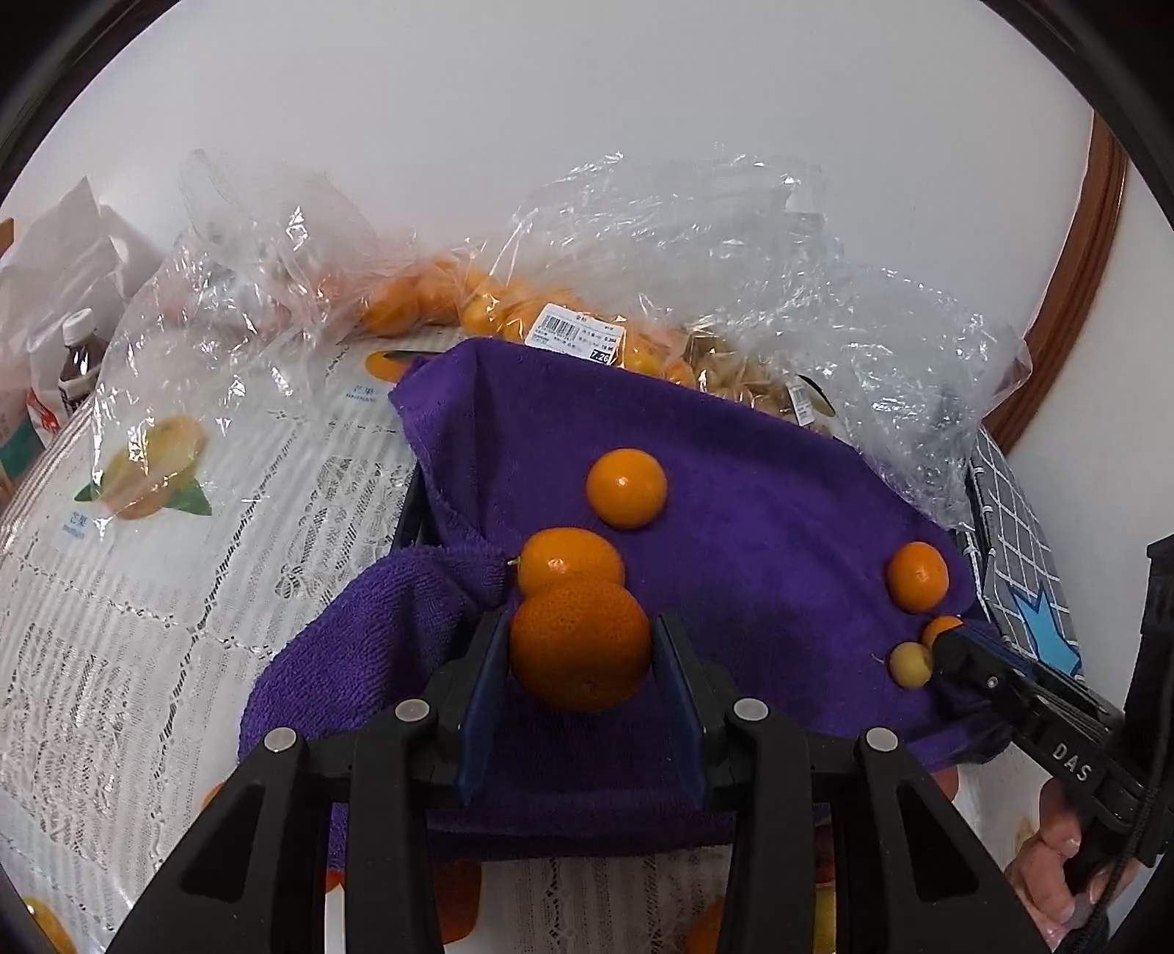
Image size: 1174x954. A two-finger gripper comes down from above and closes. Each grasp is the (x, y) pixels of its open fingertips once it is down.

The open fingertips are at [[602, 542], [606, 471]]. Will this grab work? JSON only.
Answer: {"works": true}

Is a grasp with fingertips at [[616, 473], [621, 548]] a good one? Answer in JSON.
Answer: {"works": true}

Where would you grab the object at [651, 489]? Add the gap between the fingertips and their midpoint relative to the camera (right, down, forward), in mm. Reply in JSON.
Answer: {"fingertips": [[535, 481], [692, 553]], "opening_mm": 75, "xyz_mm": [15, 4, 192]}

